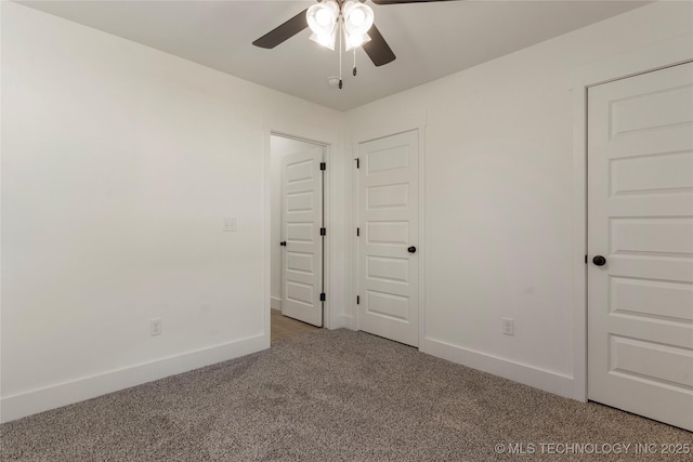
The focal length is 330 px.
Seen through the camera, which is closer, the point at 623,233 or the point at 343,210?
the point at 623,233

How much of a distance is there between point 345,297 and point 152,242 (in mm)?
2061

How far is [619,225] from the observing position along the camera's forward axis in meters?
2.03

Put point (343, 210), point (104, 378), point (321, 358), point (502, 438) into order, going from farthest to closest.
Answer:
point (343, 210), point (321, 358), point (104, 378), point (502, 438)

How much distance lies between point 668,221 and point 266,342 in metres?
3.06

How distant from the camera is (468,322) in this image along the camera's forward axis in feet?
9.00

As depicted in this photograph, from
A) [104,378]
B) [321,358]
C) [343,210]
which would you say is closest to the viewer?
[104,378]

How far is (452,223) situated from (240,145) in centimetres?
198

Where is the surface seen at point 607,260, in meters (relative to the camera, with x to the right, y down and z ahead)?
(1.66, 0.19, 2.08)

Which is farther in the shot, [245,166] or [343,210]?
[343,210]

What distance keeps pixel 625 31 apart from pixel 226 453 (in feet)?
10.8

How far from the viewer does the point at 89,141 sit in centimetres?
219

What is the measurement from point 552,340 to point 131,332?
2984 mm

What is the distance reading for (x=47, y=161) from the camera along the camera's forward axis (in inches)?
80.4

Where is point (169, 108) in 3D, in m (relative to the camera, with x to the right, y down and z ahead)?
(-1.36, -0.94, 2.53)

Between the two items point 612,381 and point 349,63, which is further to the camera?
point 349,63

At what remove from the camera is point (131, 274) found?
2361mm

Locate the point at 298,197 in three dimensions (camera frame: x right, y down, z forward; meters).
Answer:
(-0.59, -0.41, 4.01)

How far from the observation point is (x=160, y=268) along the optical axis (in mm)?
2492

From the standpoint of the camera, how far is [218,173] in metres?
2.80

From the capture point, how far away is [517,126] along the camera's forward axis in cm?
246

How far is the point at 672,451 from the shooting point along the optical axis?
5.51ft

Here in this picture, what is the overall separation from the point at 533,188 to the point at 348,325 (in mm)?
2347
